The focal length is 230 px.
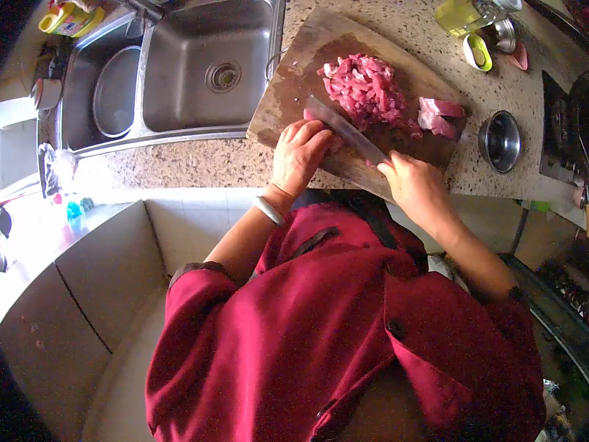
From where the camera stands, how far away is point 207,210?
4.338 feet

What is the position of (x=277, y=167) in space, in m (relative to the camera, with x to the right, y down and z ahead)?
(-0.029, -0.088, 0.364)

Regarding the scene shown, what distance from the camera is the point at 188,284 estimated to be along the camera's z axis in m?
0.27

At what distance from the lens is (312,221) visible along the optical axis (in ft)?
1.35

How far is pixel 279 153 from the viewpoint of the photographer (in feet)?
1.15

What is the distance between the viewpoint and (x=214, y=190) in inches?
47.86

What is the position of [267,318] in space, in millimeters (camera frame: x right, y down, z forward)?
(-24, 83, 181)

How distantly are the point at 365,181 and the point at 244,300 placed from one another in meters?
0.29

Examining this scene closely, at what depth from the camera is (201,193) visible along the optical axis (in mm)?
1197

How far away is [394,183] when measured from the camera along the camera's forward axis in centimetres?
27.7

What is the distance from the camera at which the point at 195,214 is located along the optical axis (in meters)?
1.33

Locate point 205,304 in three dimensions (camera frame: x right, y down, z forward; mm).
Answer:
(-95, 88, 214)

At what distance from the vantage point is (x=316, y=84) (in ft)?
1.07
